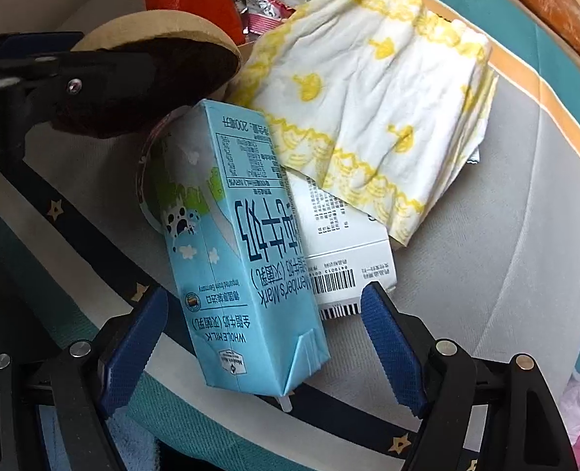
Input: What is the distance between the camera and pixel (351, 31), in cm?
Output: approx. 13.1 centimeters
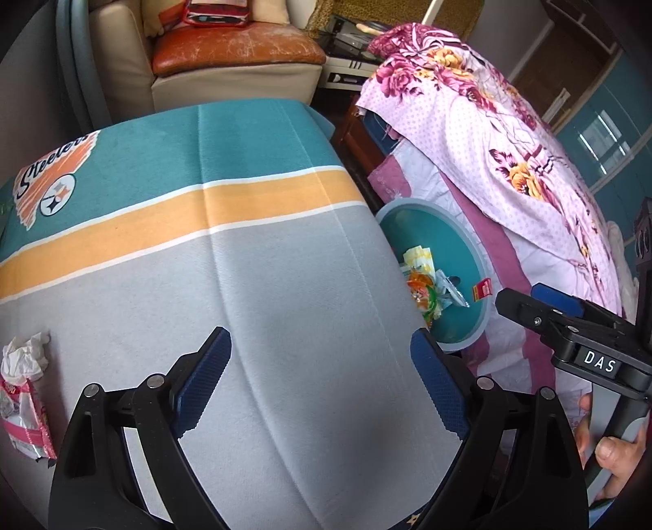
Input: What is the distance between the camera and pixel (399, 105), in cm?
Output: approx. 48.1 centimeters
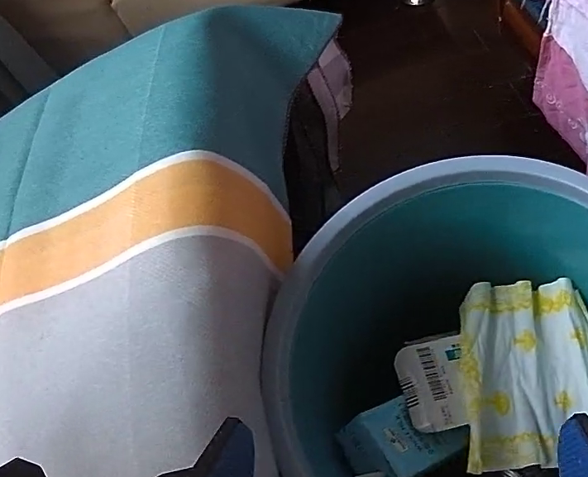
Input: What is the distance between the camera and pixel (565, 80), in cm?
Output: approx. 45.7 centimeters
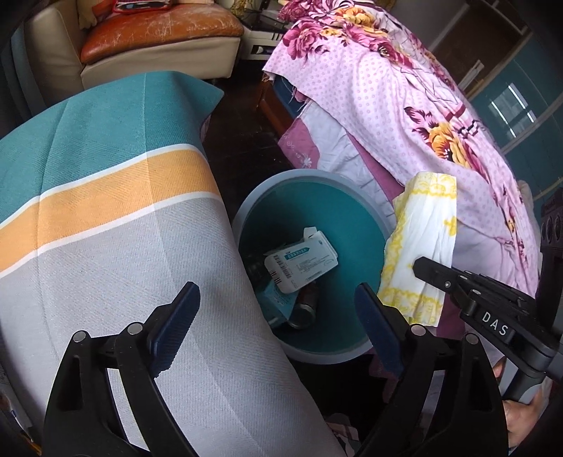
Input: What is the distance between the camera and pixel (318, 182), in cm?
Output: approx. 28.2 centimeters
